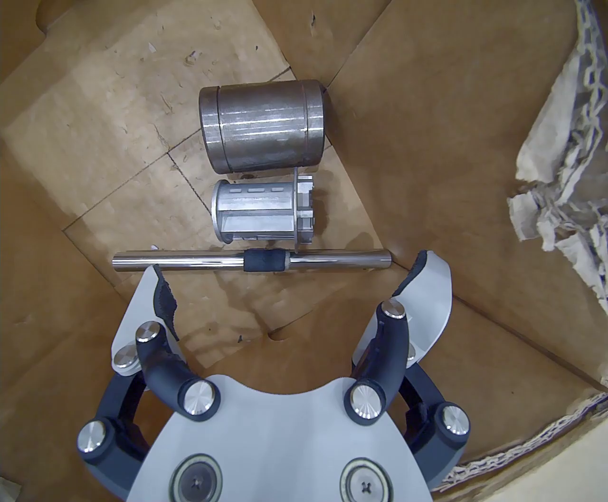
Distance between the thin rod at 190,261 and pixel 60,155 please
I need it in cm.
12.1
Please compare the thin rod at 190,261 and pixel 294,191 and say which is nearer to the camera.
pixel 294,191
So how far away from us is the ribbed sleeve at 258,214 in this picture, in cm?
14.3
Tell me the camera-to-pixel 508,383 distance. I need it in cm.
8.4
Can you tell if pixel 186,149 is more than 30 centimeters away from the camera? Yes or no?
no
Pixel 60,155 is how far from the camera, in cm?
15.9
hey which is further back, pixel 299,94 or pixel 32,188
pixel 32,188
